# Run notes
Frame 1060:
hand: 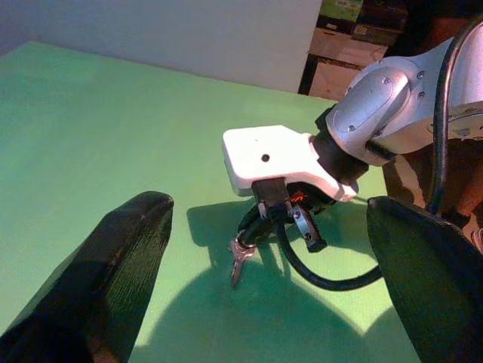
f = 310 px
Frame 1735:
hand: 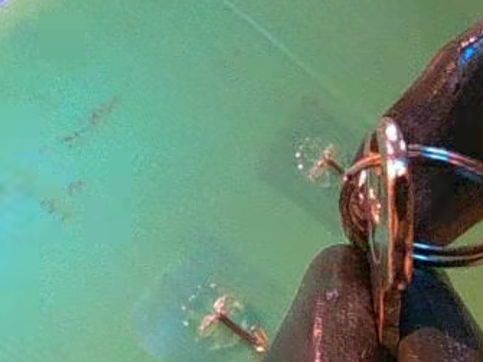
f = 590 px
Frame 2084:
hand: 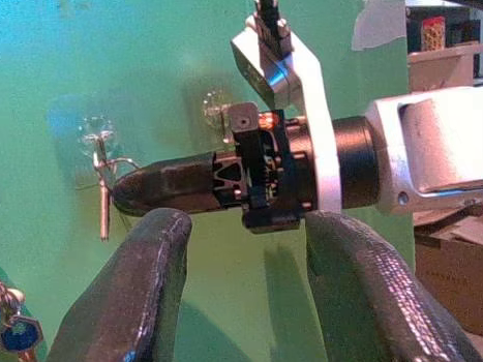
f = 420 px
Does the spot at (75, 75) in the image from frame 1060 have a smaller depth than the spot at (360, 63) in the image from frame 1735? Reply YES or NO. NO
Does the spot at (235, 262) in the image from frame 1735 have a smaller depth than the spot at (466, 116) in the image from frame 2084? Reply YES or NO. NO
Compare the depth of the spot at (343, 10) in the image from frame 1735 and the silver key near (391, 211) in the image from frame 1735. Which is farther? the spot at (343, 10) in the image from frame 1735
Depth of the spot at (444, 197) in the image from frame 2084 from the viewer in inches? 7.9 inches
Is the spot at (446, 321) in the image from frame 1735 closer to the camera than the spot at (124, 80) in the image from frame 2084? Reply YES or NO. YES
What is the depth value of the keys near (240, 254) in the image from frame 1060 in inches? 10.3 inches
